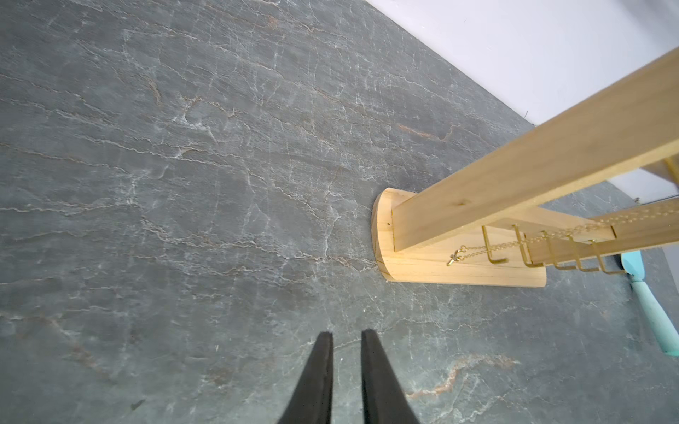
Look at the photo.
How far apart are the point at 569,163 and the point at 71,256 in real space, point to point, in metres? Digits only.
0.28
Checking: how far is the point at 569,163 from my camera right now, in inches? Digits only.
4
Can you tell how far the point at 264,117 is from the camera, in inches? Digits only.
9
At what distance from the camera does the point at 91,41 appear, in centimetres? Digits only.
19
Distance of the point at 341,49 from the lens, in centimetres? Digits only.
31
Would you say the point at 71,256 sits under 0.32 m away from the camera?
Yes.
